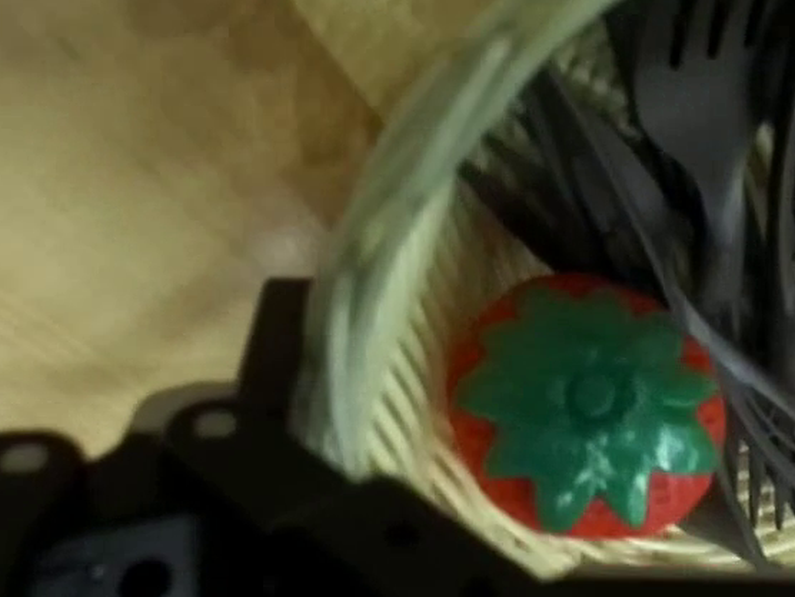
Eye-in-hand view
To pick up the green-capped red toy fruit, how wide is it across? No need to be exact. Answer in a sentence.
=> I'd estimate 44 millimeters.
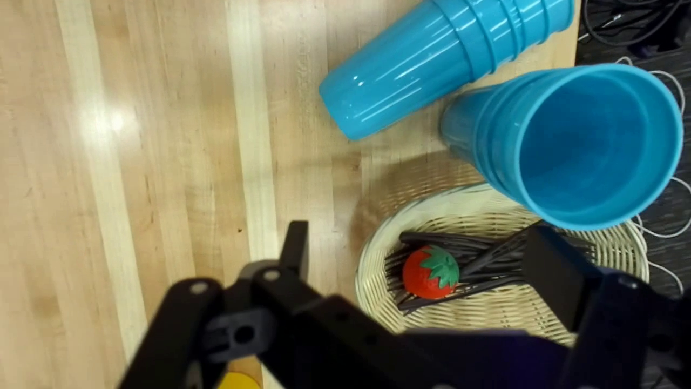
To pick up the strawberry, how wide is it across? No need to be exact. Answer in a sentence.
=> I'd estimate 45 millimeters.
